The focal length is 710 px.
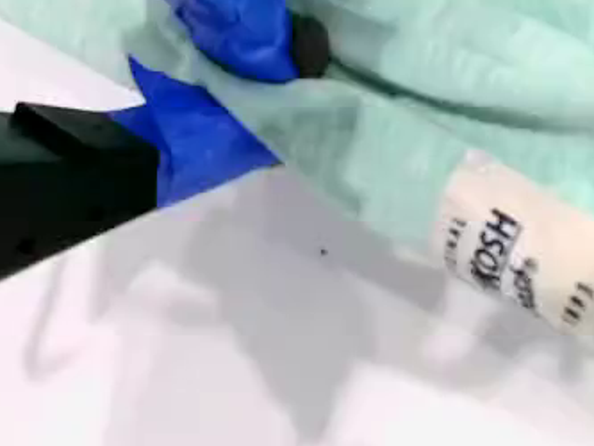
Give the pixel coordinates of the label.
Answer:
[528, 254]

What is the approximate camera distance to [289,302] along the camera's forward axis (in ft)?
0.40

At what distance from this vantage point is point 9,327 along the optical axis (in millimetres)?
170

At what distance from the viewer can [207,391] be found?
13.1 cm

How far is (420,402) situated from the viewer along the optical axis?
0.349 ft

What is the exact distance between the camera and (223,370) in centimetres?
12.9

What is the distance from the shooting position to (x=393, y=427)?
10.8 cm

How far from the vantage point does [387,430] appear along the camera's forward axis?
109 mm

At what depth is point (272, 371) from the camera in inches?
4.83
